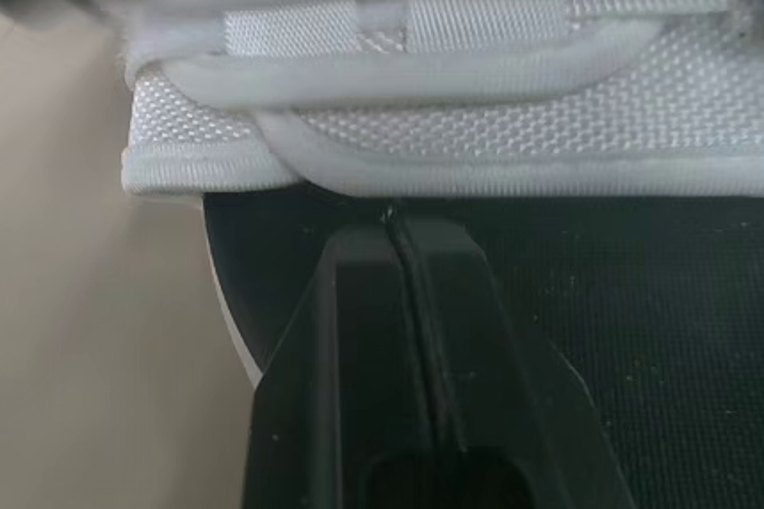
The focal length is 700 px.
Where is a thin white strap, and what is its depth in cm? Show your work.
Position in the image: (567, 66)
Edge pixels: (186, 94), (639, 54)
Size in pixels = sqrt((639 - 186)^2 + (94 - 54)^2) = 455 px
Real size: about 6.8 cm
Depth = focal length * real size / size in pixels = 700 * 6.8 / 455 = 10.5 cm
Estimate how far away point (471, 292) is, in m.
0.068
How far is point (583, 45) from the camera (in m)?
0.095
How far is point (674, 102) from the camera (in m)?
0.102
